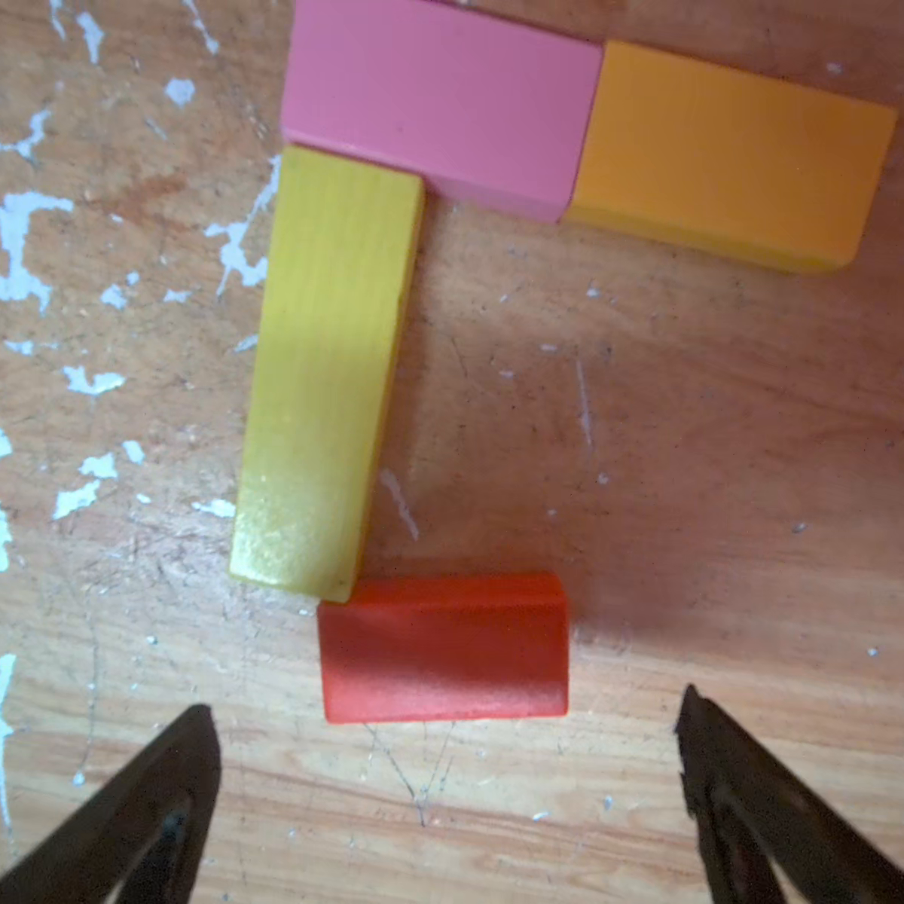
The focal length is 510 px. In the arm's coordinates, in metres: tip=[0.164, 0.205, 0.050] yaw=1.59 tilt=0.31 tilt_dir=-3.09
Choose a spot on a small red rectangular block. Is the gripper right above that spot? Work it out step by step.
Small red rectangular block: at (432, 648)
Where the gripper would land: (455, 660)
Gap right in the image ≈ -0.006 m
Gap up in the image ≈ 0.003 m
Image right, in the arm's axes = (cos(yaw), sin(yaw)) = (cos(1.59), sin(1.59)) = (-0.019, 1.000)
Image up, in the arm's axes = (-sin(yaw), cos(yaw)) = (-1.000, -0.019)
Move = gap right × image right + gap up × image up = -0.006 × (-0.019, 1.000) + 0.003 × (-1.000, -0.019) = (-0.003, -0.006) m
Target = tip + move = (0.164, 0.205) + (-0.003, -0.006) = (0.161, 0.199) m
Distance to move = √((-0.003)² + (-0.006)²) = 0.007 m
Lined up (within 0.02 m)? 0.007 < 0.02, so yes
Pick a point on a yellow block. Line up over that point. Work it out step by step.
Yellow block: at (346, 215)
Where the gripper would land: (455, 660)
Gap right in the image ≈ -0.024 m
Gap up in the image ≈ 0.092 m
Image right, in the arm's axes = (cos(yaw), sin(yaw)) = (cos(1.59), sin(1.59)) = (-0.019, 1.000)
Image up, in the arm's axes = (-sin(yaw), cos(yaw)) = (-1.000, -0.019)
Move = gap right × image right + gap up × image up = -0.024 × (-0.019, 1.000) + 0.092 × (-1.000, -0.019) = (-0.092, -0.026) m
Target = tip + move = (0.164, 0.205) + (-0.092, -0.026) = (0.072, 0.179) m
Distance to move = √((-0.092)² + (-0.026)²) = 0.096 m
Lined up before the move (within 0.02 m)? 0.096 ≥ 0.02, so no
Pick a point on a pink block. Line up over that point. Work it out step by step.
Pink block: at (432, 89)
Where the gripper would land: (455, 660)
Gap right in the image ≈ -0.006 m
Gap up in the image ≈ 0.115 m
Image right, in the arm's axes = (cos(yaw), sin(yaw)) = (cos(1.59), sin(1.59)) = (-0.019, 1.000)
Image up, in the arm's axes = (-sin(yaw), cos(yaw)) = (-1.000, -0.019)
Move = gap right × image right + gap up × image up = -0.006 × (-0.019, 1.000) + 0.115 × (-1.000, -0.019) = (-0.115, -0.008) m
Target = tip + move = (0.164, 0.205) + (-0.115, -0.008) = (0.049, 0.197) m
Distance to move = √((-0.115)² + (-0.008)²) = 0.115 m
Lined up before the move (within 0.02 m)? 0.115 ≥ 0.02, so no
